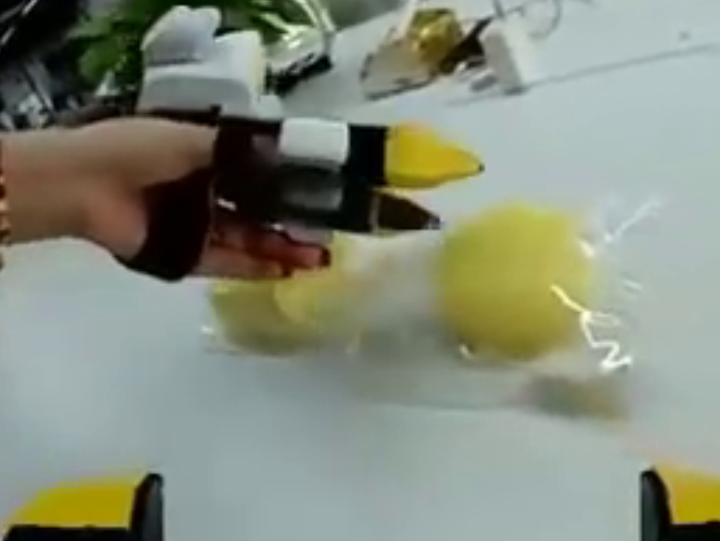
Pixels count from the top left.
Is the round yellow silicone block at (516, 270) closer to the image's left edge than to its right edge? No.
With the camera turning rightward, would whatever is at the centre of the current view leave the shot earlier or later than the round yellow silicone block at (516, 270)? Earlier.
